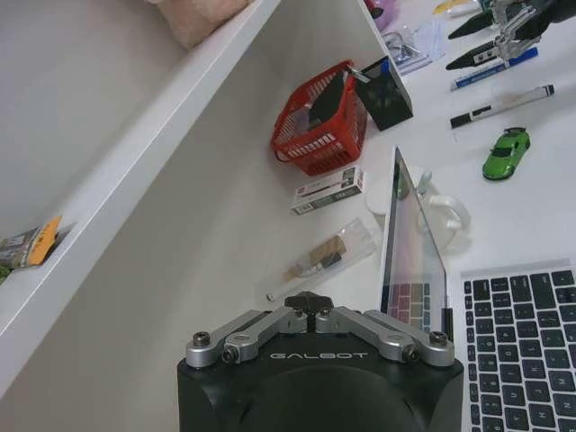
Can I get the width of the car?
The real-world width of the car is close to 38 mm.
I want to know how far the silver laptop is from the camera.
The range from the camera to the silver laptop is 355 mm.
